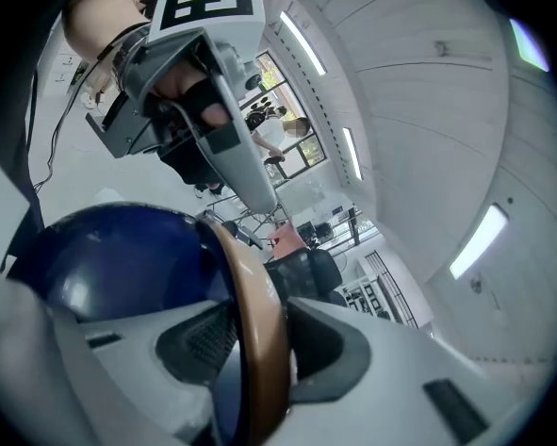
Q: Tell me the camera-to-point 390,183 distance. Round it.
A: The distance from the camera to point 390,183 is 2.3 meters.
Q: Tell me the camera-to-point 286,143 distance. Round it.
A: The distance from the camera to point 286,143 is 4.0 meters.
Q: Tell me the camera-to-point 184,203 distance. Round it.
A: The distance from the camera to point 184,203 is 1.7 meters.
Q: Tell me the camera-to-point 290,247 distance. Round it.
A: The distance from the camera to point 290,247 is 2.4 meters.
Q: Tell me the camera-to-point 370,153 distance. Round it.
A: The distance from the camera to point 370,153 is 2.3 meters.
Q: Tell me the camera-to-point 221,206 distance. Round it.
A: The distance from the camera to point 221,206 is 2.4 meters.
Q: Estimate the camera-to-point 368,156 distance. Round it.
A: From where the picture was taken, point 368,156 is about 2.4 meters away.
